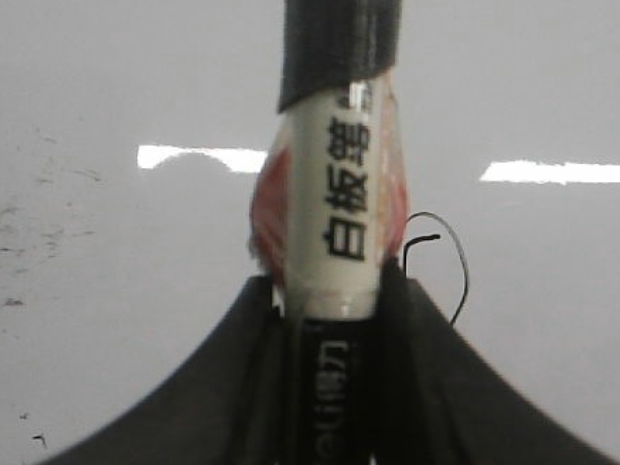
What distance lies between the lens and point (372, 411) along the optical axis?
11.3 centimetres

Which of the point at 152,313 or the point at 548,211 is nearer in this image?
the point at 152,313

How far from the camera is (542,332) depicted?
40.3 centimetres

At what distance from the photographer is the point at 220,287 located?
34.2 centimetres

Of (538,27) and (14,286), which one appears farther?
(538,27)

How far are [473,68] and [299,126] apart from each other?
0.297m

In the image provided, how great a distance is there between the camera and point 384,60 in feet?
0.353

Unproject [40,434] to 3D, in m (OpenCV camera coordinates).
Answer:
(-0.118, 0.088, 0.320)

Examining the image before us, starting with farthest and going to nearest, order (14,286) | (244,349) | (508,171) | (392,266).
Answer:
(508,171) > (14,286) > (392,266) > (244,349)

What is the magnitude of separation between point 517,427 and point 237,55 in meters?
0.288

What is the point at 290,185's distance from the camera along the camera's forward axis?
0.364 ft

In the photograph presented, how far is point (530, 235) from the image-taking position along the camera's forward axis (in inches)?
15.67

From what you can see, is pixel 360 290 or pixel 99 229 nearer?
pixel 360 290

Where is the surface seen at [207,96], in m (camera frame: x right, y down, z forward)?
(-0.050, -0.066, 0.334)

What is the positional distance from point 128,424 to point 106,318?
0.259m

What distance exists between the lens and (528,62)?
39.1 cm

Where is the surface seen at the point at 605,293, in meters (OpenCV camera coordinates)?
(0.176, 0.036, 0.415)

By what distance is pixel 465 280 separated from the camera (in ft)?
1.267

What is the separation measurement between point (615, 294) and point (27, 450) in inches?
12.80

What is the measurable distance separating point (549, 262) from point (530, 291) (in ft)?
0.071

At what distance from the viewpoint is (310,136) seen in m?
0.108

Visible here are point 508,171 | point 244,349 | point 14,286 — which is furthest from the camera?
point 508,171
